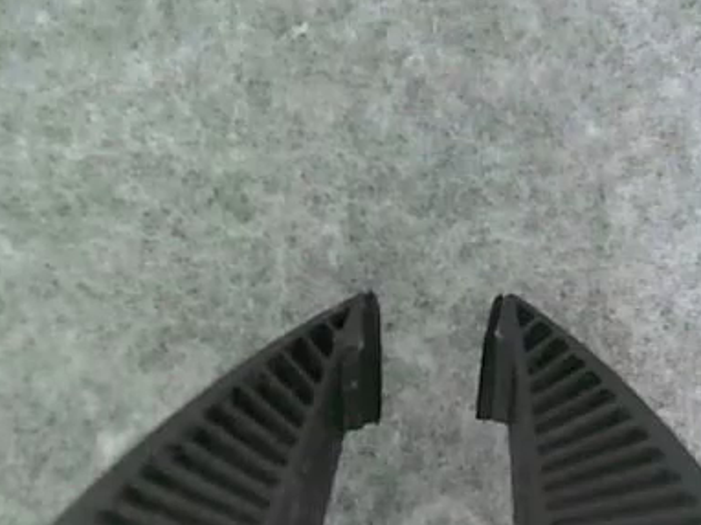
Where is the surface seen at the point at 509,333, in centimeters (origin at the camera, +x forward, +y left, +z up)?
(11.8, -2.3, -1.0)

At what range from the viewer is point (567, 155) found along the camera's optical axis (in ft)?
0.456

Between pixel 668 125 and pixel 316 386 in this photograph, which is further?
pixel 668 125

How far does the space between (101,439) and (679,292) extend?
9.7 cm

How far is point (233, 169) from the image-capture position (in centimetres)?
13.6

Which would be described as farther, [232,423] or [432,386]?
[432,386]

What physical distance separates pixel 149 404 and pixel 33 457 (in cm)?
1.8

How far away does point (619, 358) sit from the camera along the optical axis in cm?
14.0

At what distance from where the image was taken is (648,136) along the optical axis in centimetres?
14.0

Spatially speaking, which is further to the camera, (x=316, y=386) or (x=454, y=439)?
(x=454, y=439)

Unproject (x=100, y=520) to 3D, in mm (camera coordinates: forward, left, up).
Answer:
(88, 25, -25)

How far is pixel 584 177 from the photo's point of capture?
0.457 feet

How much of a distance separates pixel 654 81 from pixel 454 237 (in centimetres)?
4.6

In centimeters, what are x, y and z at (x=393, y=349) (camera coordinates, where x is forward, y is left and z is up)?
(13.7, -0.7, -1.4)

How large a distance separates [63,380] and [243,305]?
2.9 centimetres

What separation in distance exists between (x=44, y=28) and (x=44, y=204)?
0.091ft

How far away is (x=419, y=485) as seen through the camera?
0.451 ft

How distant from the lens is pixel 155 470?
3.72 inches

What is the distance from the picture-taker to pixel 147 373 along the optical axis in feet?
0.444

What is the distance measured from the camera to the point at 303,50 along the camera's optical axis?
13.6cm
